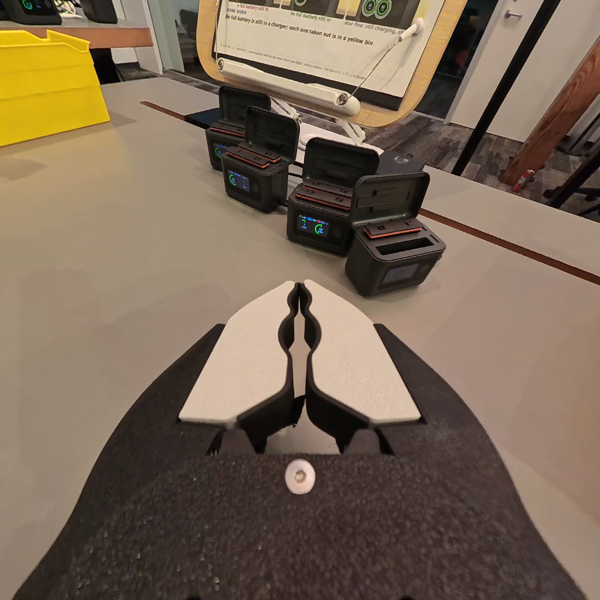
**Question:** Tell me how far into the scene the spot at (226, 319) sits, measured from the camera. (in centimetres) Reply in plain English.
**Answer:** The camera is separated from the spot at (226, 319) by 21.3 cm.

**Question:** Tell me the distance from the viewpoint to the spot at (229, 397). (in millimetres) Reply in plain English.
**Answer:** The camera is separated from the spot at (229, 397) by 69 mm.

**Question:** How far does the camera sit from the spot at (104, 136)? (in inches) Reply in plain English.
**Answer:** From the lens, the spot at (104, 136) is about 16.3 in away.

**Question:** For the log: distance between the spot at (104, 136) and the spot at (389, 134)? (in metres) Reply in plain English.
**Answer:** The actual distance between the spot at (104, 136) and the spot at (389, 134) is close to 2.927 m.

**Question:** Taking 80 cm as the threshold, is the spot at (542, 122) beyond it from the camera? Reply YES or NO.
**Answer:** YES.

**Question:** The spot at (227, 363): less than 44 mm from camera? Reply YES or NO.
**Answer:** NO.

